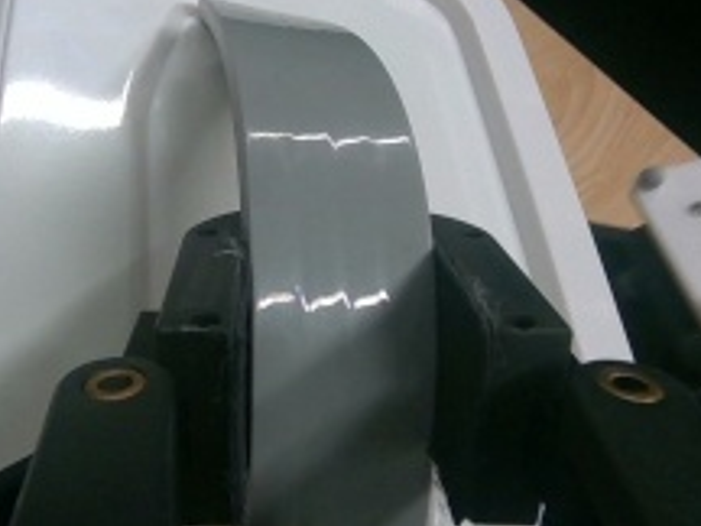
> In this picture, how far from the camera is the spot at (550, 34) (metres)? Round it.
Depth: 0.55 m.
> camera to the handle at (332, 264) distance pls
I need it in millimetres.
Its depth is about 89 mm.
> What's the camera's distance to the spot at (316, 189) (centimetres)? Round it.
It's 9 cm away.
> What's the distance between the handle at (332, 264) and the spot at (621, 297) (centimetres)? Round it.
20 cm
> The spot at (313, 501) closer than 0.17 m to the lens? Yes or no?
Yes
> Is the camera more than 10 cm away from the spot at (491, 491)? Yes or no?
No
